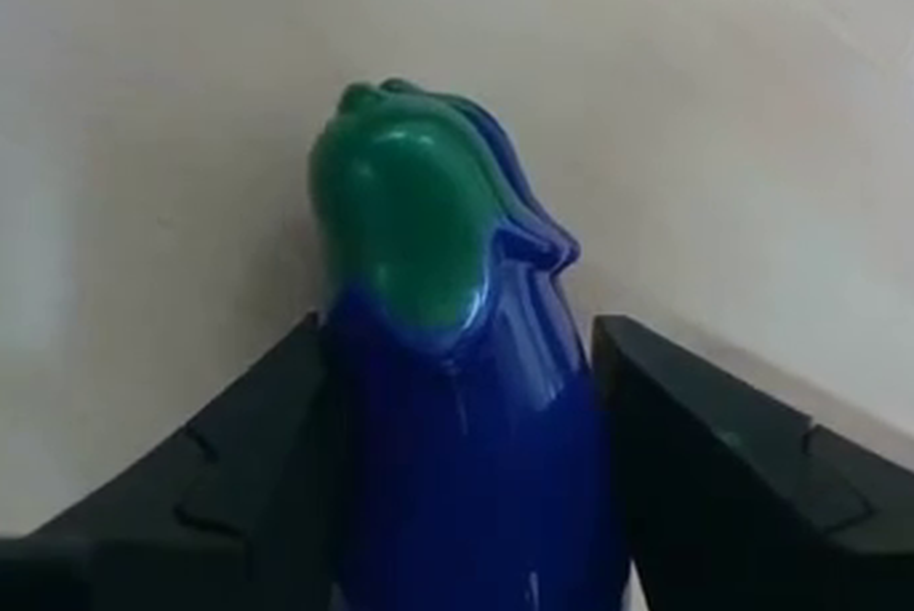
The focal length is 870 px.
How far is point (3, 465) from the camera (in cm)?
10.0
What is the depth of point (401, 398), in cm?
8.4
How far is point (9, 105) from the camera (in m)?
0.095
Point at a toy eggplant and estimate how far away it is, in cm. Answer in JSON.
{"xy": [480, 577], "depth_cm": 8.2}
